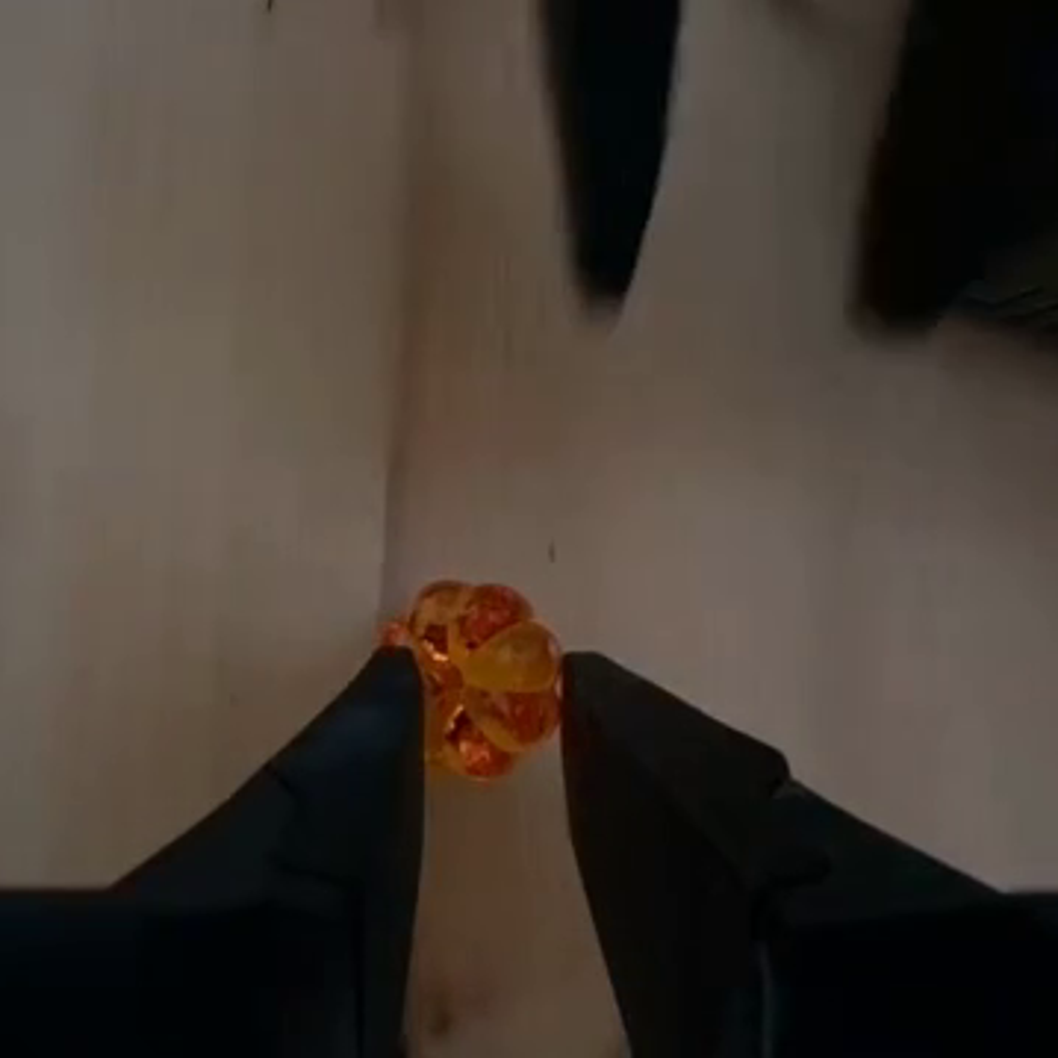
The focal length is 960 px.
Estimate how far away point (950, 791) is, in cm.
14.4
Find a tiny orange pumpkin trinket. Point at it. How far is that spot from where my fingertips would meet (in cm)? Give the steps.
Where the fingertips would meet: pixel (514, 703), depth ≈ 11.0 cm
Tiny orange pumpkin trinket: pixel (473, 673), depth ≈ 11.1 cm
Ahead = object depth − fingertip depth = 11.1 − 11.0 = 0.1 cm
Right of the fingertips ≈ -0.5 cm
Down from the fingertips ≈ -0.3 cm
Straight-line distance = √(ahead² + right² + down²) = √(0.1² + (-0.5)² + (-0.3)²) = 0.6 cm
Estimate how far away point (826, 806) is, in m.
0.070
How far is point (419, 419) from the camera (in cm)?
13.7
